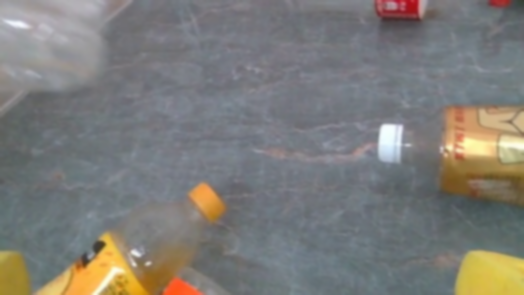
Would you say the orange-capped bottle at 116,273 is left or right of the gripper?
left
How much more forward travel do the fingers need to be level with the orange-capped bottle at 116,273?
146 millimetres
